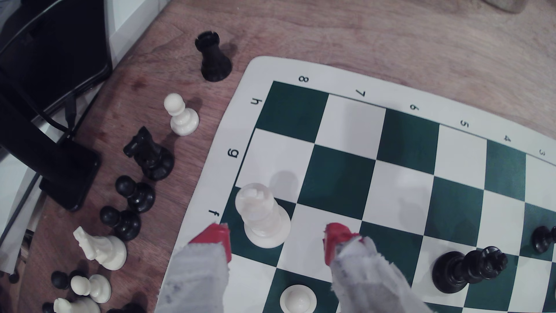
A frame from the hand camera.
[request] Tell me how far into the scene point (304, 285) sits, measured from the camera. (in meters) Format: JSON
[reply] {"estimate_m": 0.175}
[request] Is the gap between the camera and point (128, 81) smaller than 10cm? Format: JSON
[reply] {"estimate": false}
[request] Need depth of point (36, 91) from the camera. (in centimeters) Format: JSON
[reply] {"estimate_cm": 23.0}
